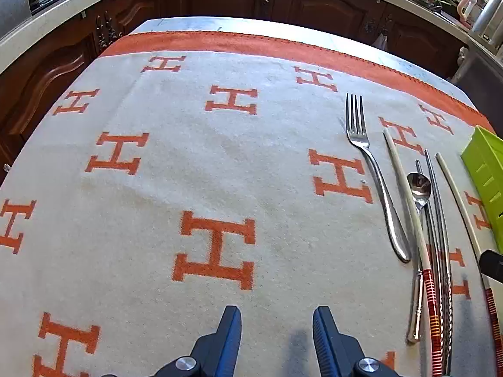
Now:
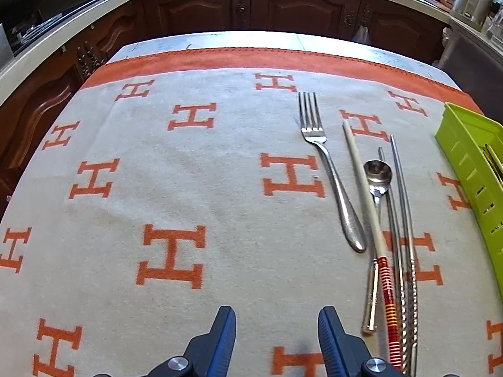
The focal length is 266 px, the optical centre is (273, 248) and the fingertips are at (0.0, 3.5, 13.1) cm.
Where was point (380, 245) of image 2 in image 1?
[425, 257]
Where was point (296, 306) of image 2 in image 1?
[349, 312]
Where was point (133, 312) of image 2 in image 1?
[168, 313]
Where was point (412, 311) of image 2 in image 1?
[447, 322]
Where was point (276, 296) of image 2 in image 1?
[329, 302]
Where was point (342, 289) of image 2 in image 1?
[390, 298]
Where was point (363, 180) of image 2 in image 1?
[407, 191]
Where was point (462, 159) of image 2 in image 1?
[487, 181]
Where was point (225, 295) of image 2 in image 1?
[279, 298]
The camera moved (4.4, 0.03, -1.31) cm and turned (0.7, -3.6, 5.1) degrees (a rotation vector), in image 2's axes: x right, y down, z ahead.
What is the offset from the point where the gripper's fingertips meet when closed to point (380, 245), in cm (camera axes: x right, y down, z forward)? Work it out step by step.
Match in image 1: (425, 257)
Lens distortion: too large to triangulate
Estimated depth ~ 16.9 cm
Right of the camera ~ 7.3 cm
Down from the camera ~ -0.2 cm
From the fingertips = (right, down, depth) - fingertips = (7.3, -0.2, 16.9) - (0.0, 3.5, 13.1) = (7.3, -3.7, 3.8) cm
Between the fingers? no
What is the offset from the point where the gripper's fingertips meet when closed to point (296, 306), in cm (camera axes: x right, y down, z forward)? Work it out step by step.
Match in image 1: (349, 312)
Lens distortion: small
Without the rotation = (349, 312) rotated by (-0.7, 3.6, -5.1) degrees = (373, 309)
Disparity in x = 373 - 296 = 77 px
Pixels from centre = 373 - 273 = 100 px
Depth = (focal length * move right - pixels from centre * move ahead) / disparity = (266 * 4.4 - 100 * (-1.31)) / 77 = (1170.4 - (-131)) / 77 = 1301.4 / 77 = 16.9 cm
Right of the camera = (x - centre x) * depth / focal length = (296 - 273) * 16.9 / 266 = 1.5 cm
Down from the camera = (y - centre y) * depth / focal length = (306 - 248) * 16.9 / 266 = 3.7 cm
From the fingertips = (right, down, depth) - fingertips = (1.5, 3.7, 16.9) - (0.0, 3.5, 13.1) = (1.5, 0.2, 3.8) cm
Between the fingers? no
